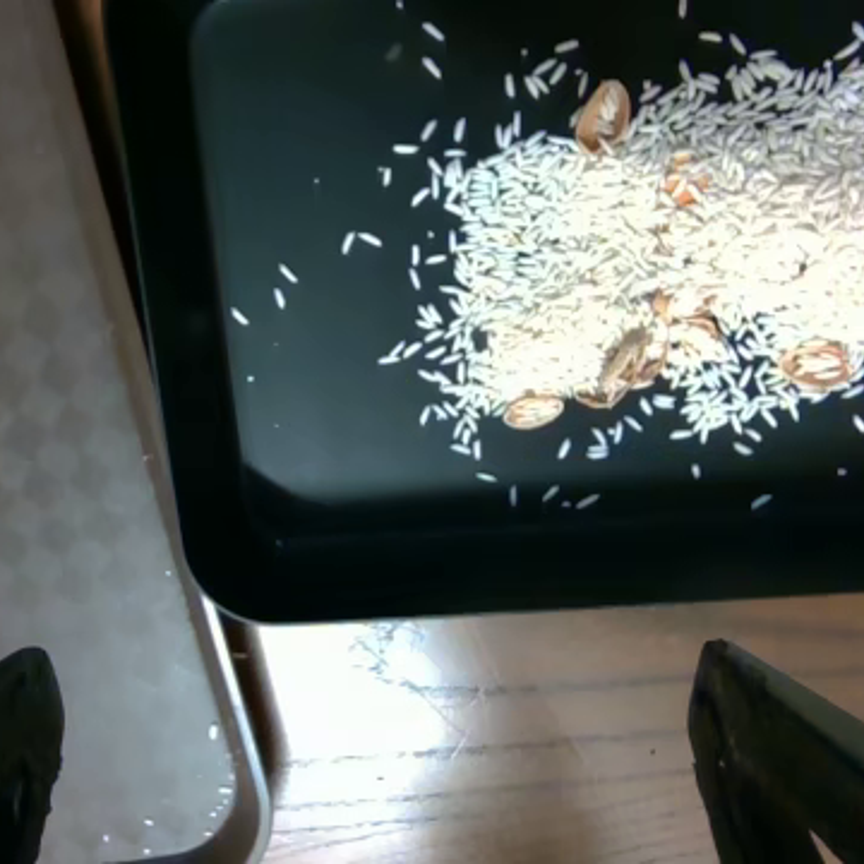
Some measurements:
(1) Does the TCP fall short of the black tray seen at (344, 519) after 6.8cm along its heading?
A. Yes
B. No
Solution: A. Yes
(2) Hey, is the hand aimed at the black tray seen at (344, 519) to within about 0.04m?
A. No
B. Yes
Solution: A. No
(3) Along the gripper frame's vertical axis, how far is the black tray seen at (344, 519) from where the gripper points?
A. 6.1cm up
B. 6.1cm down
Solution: B. 6.1cm down
